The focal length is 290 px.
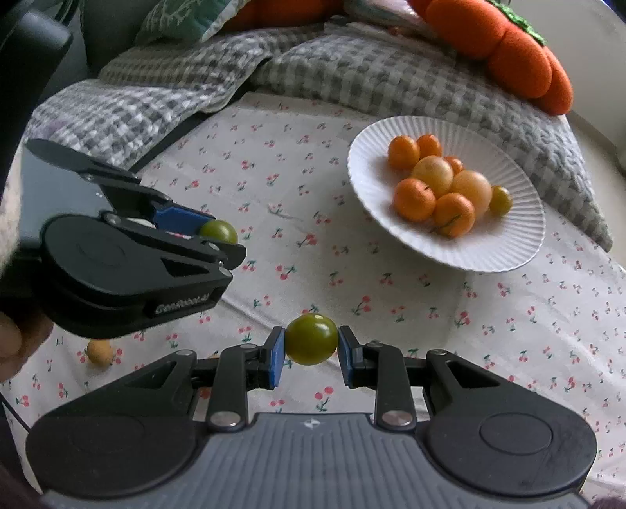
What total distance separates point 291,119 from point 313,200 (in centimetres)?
15.1

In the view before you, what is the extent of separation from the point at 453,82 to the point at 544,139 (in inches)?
6.03

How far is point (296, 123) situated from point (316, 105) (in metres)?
0.056

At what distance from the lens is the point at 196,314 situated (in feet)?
0.738

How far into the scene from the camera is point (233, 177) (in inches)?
12.01

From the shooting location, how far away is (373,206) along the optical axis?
230mm

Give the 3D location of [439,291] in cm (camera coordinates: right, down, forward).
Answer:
(11.2, 2.2, 23.4)

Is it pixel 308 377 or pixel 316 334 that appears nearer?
pixel 316 334

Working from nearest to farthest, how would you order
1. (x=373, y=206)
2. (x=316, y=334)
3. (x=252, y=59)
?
(x=316, y=334)
(x=373, y=206)
(x=252, y=59)

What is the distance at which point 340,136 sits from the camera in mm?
338

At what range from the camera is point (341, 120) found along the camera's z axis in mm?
346

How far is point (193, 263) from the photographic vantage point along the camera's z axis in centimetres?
11.2

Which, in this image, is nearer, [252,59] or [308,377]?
[308,377]

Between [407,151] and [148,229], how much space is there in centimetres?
23.8

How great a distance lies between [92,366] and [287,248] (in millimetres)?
214

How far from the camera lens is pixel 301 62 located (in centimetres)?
35.5

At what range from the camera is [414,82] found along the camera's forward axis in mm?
320

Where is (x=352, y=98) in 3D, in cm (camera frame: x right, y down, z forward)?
(5.9, -23.5, 35.8)

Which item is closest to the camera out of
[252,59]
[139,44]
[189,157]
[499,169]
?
[499,169]

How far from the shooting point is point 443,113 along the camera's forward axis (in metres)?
0.314

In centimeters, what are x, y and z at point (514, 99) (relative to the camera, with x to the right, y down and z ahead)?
(32.2, -26.3, 31.7)

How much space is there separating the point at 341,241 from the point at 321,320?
0.430 feet

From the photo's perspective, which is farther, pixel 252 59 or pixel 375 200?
pixel 252 59
